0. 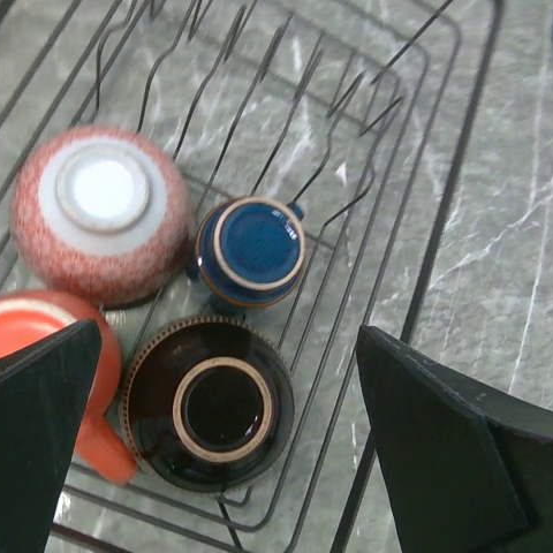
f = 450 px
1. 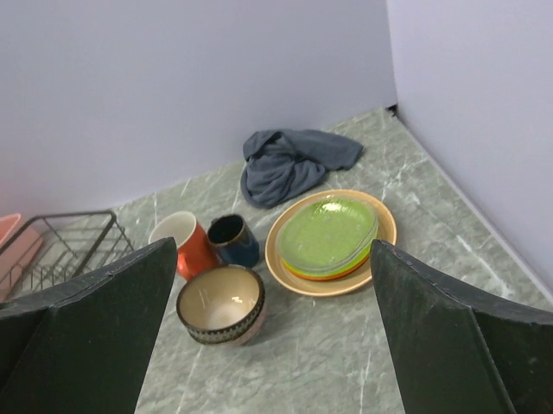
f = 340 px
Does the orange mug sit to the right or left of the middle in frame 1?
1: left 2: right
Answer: 1: left
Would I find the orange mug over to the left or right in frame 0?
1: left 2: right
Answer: 1: left
